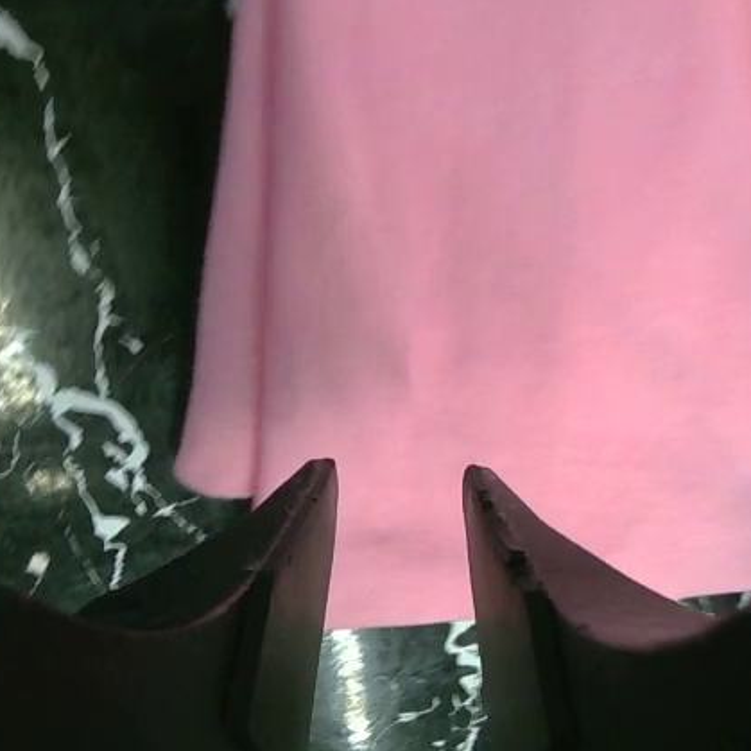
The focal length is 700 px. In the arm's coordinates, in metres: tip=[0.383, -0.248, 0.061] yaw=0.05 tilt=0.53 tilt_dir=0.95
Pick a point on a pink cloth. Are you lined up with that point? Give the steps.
Pink cloth: pixel (610, 230)
Spot straight below the gripper: (353, 408)
Offset right in the image ~ 0.065 m
Offset up in the image ~ 0.043 m
Image right, in the arm's axes = (cos(yaw), sin(yaw)) = (cos(0.05), sin(0.05)) = (0.999, 0.050)
Image up, in the arm's axes = (-sin(yaw), cos(yaw)) = (-0.050, 0.999)
Move = offset right * image right + offset up * image up = 0.065 * (0.999, 0.050) + 0.043 * (-0.050, 0.999) = (0.063, 0.046) m
Target = tip + move = (0.383, -0.248) + (0.063, 0.046) = (0.446, -0.202) m
Distance to move = sqrt(0.063**2 + 0.046**2) = 0.078 m
Lined up (within 0.02 m)? 0.078 >= 0.02, so no
